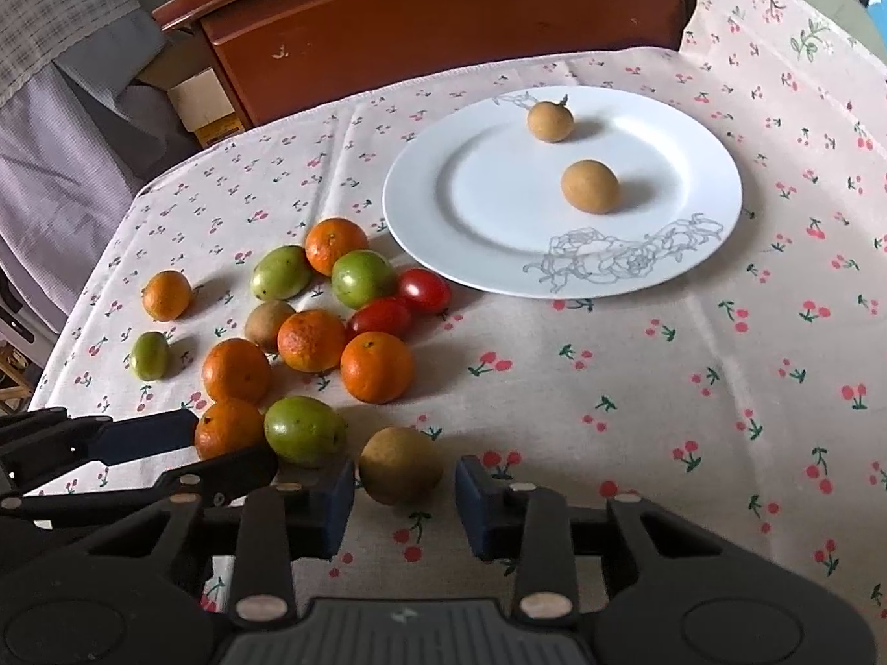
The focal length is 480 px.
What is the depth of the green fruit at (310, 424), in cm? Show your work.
Physical size ≈ 2.9 cm
Edges: (274, 451), (333, 408)
Size in the image = √((333 − 274)² + (451 − 408)²) = 73 px
Depth = focal length × physical size ÷ size in the image = 480 × 2.9 ÷ 73 = 19.1 cm
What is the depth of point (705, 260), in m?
0.193
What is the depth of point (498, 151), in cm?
28.1
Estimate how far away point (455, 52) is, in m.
0.363
